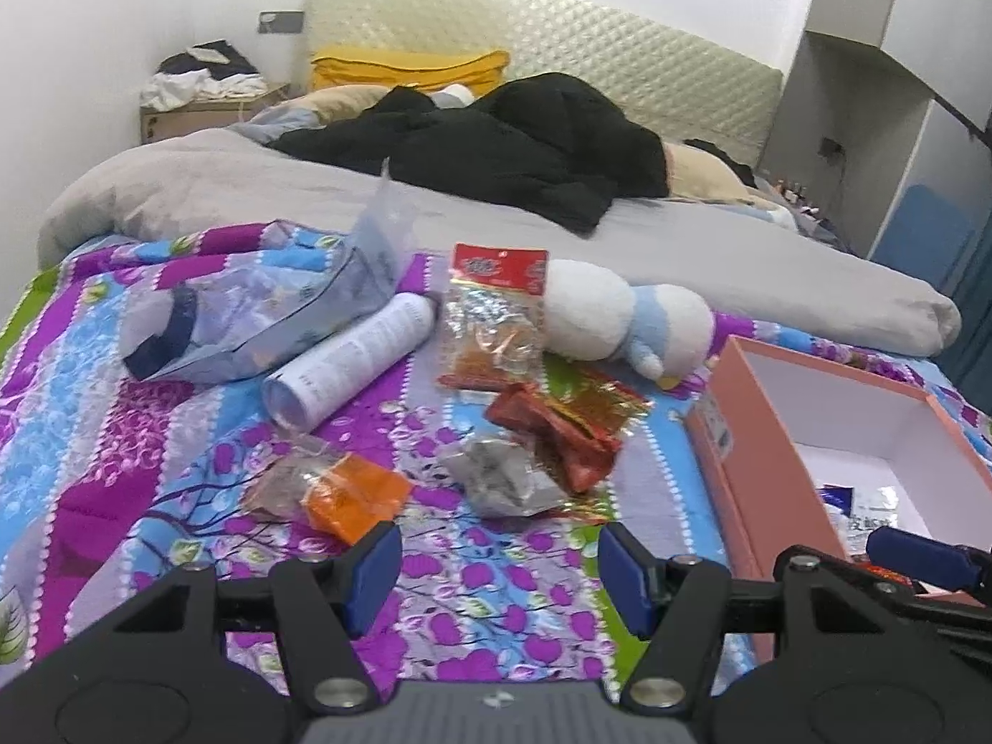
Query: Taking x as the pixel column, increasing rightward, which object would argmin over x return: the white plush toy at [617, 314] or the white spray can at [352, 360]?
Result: The white spray can
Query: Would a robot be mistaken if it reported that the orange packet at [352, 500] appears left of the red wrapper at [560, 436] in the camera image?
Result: No
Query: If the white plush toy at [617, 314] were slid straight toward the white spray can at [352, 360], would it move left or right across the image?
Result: Left
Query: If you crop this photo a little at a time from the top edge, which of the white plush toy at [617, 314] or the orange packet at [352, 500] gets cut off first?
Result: The white plush toy
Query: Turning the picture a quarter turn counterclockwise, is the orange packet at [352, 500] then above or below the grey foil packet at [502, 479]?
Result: Below
